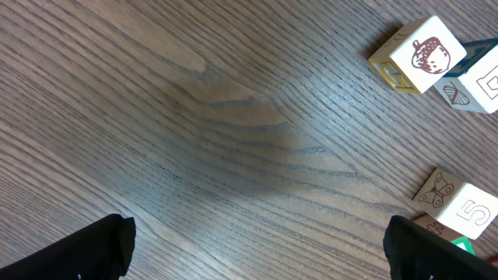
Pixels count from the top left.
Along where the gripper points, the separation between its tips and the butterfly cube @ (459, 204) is 2 inches.
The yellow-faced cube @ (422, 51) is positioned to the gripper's right.
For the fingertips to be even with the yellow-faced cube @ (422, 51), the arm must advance 3 inches.
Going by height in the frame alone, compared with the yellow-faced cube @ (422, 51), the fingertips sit lower.
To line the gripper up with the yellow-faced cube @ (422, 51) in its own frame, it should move 4 inches to the right and 2 inches up.
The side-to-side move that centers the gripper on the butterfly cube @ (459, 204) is 5 inches to the right.
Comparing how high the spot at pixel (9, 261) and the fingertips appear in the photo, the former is lower.
